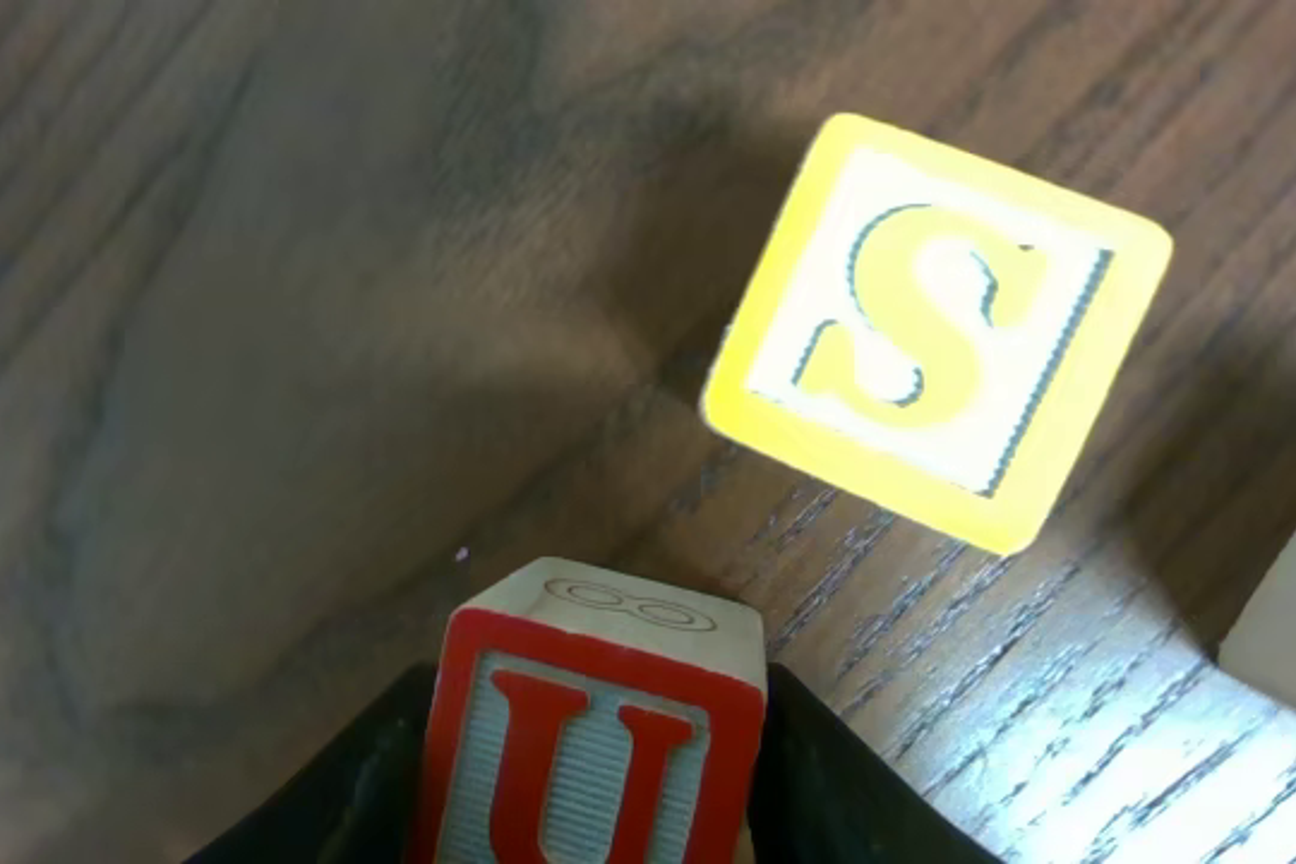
### In this photo, which edge of the yellow-faced cube at 946,303 faces toward the red-faced cube at 598,706: left or right?
left

### Suppose the image is rotated so its left edge becomes the top edge. Would the red-faced cube at 598,706 be above or below the yellow-faced cube at 946,303?
above

